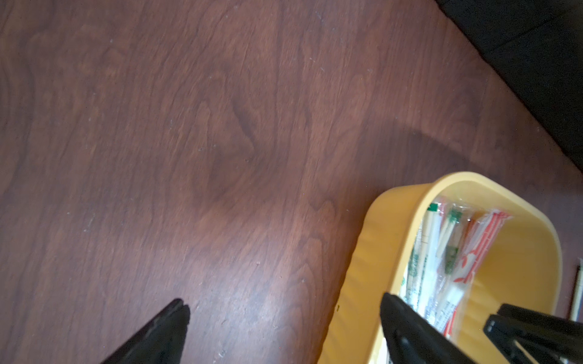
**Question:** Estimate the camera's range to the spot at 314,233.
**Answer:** 17.7 centimeters from the camera.

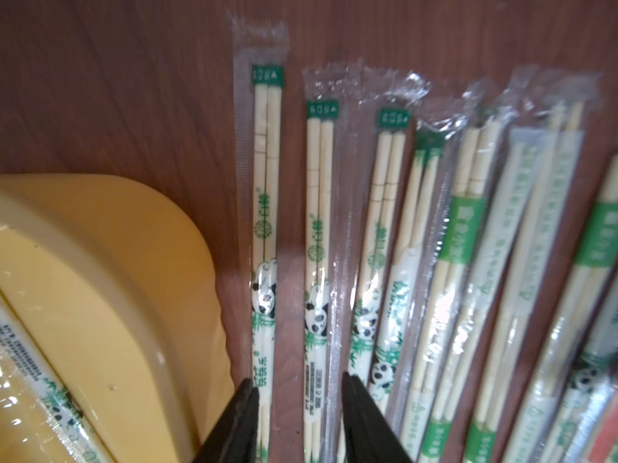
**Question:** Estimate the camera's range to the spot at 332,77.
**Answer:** 9.7 centimeters from the camera.

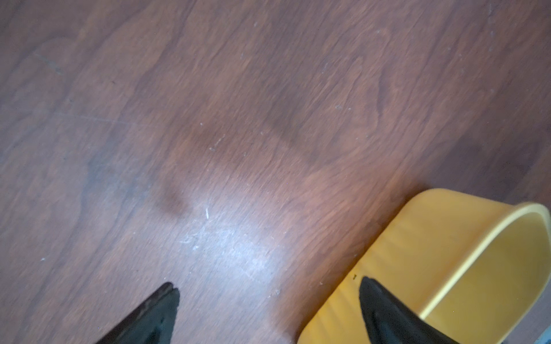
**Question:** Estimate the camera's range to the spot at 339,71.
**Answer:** 12.7 centimeters from the camera.

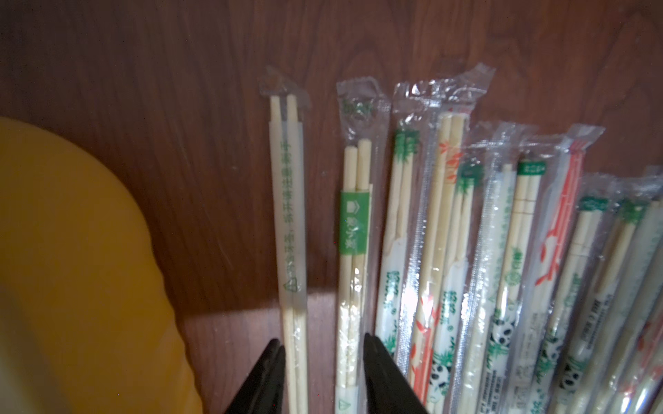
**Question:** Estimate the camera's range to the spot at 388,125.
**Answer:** 9.9 centimeters from the camera.

